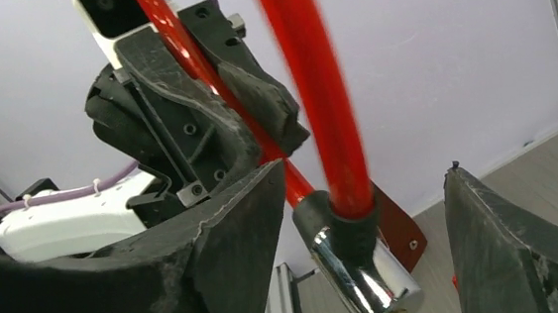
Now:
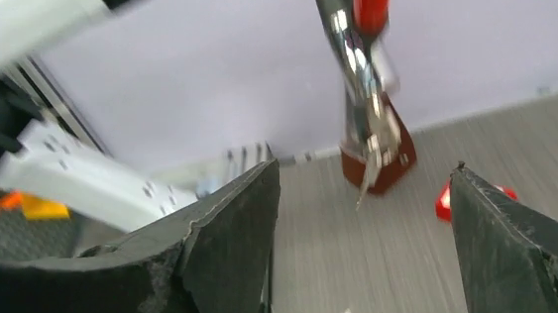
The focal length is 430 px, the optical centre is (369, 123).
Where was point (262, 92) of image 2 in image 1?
hidden
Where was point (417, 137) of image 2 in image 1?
[421, 218]
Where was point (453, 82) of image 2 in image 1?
[442, 159]
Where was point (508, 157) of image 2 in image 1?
hidden
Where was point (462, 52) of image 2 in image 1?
[441, 129]
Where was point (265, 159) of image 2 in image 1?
[285, 279]
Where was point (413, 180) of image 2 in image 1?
[428, 262]
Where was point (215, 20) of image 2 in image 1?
hidden
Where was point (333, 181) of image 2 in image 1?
hidden
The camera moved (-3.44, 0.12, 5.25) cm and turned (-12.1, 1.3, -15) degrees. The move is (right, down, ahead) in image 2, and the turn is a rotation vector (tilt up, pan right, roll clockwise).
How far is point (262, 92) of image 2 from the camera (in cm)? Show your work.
In image 1: hidden, so can't triangulate
Depth ~ 79.1 cm
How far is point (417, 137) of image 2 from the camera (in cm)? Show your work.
In image 1: (421, 218)
Lens distortion: small
Corrected for the turn = (421, 218) rotated by (12.1, -1.3, 15) degrees = (396, 135)
Parallax in x = 396 - 417 = -21 px
Pixels from centre = 396 - 369 = 27 px
Depth = (focal length * move right - pixels from centre * move ahead) / parallax = (430 * (-3.44) - 27 * 5.25) / (-21) = (-1479.2 - 141.75) / (-21) = -1620.95 / (-21) = 77.2 cm
